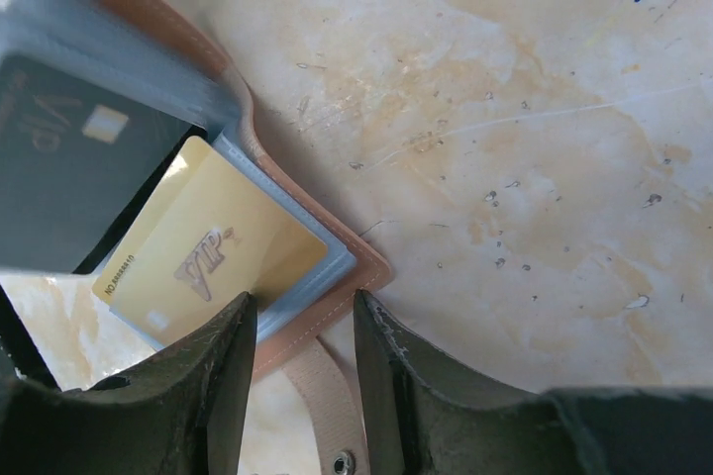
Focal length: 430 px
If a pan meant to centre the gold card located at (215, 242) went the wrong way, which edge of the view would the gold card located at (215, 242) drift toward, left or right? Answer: left
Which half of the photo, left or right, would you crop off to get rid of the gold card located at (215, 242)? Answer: left
